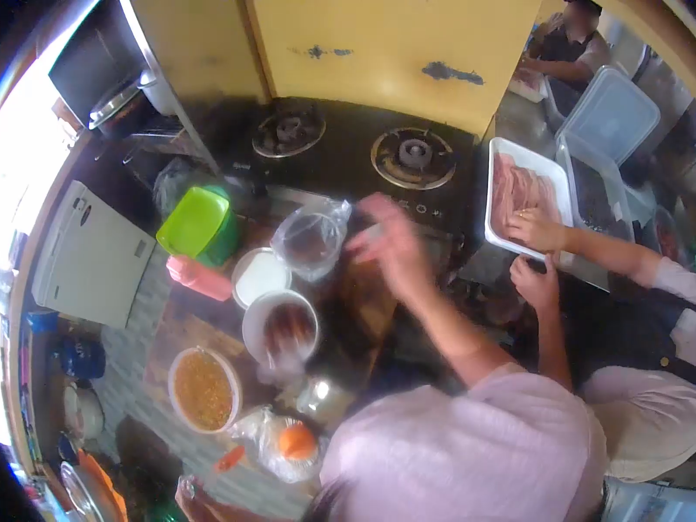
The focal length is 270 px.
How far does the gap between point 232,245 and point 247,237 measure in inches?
1.95

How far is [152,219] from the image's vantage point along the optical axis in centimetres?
141.0

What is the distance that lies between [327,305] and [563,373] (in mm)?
545

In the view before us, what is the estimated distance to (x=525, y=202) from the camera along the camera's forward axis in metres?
0.507

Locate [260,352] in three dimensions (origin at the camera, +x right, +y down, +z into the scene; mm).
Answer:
(-195, 198, 541)

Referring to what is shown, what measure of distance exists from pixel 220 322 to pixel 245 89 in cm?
88.5

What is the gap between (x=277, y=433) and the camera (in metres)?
0.525

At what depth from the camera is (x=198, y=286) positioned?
1.805ft

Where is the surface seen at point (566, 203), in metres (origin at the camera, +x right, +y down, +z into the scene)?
(0.517, -0.147, 0.471)

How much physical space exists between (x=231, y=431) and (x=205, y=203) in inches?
22.20

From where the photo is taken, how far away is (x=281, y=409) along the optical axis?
1.816ft

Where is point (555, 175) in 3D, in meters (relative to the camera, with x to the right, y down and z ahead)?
(0.540, -0.237, 0.522)

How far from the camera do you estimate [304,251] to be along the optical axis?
56.8 centimetres

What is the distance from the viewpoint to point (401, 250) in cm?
31.2

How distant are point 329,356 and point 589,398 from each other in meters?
0.561

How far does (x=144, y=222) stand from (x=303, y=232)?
1.553m

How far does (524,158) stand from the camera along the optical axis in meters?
0.552

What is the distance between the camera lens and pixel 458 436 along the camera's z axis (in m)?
0.178
